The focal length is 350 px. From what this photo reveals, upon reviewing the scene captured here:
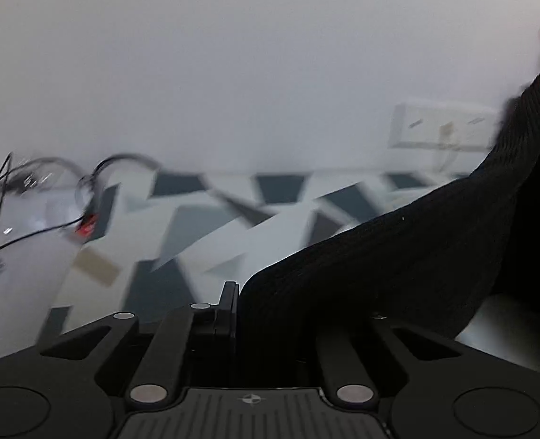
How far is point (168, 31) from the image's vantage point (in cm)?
51.1

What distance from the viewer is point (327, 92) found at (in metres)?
0.581

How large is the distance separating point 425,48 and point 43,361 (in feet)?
2.181

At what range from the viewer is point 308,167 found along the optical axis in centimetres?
65.6

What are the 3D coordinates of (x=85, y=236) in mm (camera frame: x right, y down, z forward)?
(-262, 26, 457)

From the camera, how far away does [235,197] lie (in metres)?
0.577

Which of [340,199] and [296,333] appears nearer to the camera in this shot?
[296,333]

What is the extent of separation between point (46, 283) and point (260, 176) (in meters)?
0.409

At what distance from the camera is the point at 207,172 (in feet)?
2.114

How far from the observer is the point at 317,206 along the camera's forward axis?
0.566 meters

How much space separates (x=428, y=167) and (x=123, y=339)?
2.267 ft

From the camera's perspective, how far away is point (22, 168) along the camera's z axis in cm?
57.9

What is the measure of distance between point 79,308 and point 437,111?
657 millimetres

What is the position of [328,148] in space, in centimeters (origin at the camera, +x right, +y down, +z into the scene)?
(10.8, -13.0, 63.6)

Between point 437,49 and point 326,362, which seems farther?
point 437,49

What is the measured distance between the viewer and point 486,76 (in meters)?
0.554

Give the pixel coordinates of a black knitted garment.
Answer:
(415, 254)

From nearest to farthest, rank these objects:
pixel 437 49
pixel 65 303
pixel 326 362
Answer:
pixel 326 362, pixel 65 303, pixel 437 49
